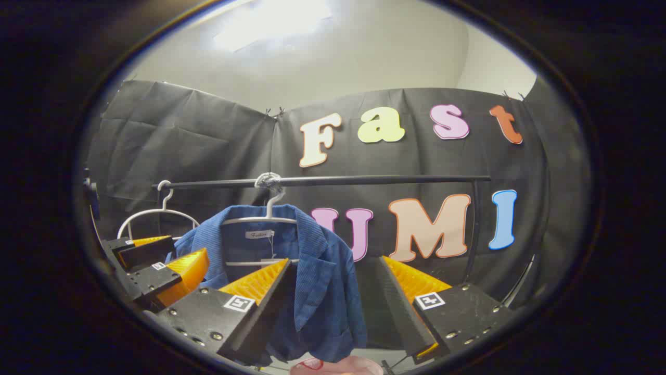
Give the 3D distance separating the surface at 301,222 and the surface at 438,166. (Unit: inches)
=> Roughly 24.1 inches in a straight line.
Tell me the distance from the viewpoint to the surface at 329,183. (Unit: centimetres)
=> The depth is 30.1 centimetres.
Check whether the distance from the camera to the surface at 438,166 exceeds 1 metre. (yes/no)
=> No.
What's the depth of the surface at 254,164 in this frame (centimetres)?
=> It's roughly 92.6 centimetres from the lens.
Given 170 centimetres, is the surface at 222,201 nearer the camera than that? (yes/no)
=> Yes.
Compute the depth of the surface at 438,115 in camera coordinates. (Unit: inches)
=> It's roughly 24.8 inches from the lens.
